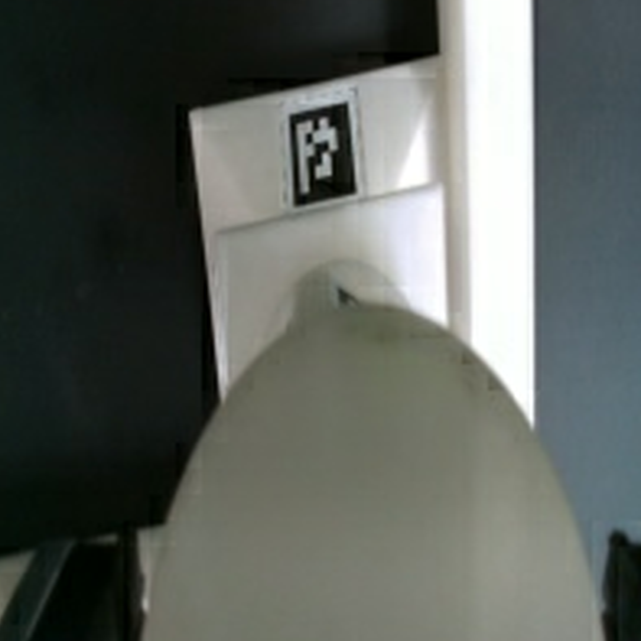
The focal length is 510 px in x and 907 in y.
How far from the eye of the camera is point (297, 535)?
2.60 inches

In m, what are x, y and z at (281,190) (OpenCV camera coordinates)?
(-0.012, -0.023, 0.164)

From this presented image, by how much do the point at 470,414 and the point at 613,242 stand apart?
6.13 inches

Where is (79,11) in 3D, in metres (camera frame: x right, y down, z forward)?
(-0.080, -0.058, 0.174)

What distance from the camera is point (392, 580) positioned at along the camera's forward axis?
0.210 feet

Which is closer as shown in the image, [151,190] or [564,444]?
[151,190]

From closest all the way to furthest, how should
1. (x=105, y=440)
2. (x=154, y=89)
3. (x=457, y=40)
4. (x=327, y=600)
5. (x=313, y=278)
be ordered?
(x=327, y=600) < (x=313, y=278) < (x=457, y=40) < (x=154, y=89) < (x=105, y=440)

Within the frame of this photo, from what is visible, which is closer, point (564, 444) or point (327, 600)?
point (327, 600)

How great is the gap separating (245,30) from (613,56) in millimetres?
130

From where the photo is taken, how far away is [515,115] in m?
0.153

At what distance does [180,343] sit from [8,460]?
70mm

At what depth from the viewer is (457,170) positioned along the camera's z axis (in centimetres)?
16.4

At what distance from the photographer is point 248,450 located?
0.068m

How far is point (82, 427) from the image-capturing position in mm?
197

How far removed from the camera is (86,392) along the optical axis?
0.195m

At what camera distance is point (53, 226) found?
0.606ft

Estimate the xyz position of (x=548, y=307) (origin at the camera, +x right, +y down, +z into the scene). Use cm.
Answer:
(8.7, -0.3, 19.5)

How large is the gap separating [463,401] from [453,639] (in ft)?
0.055

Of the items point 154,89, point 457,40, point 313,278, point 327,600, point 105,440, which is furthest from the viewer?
point 105,440

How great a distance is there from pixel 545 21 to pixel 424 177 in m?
0.056

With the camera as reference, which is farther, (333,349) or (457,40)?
(457,40)

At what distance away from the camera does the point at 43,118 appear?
17.9 centimetres
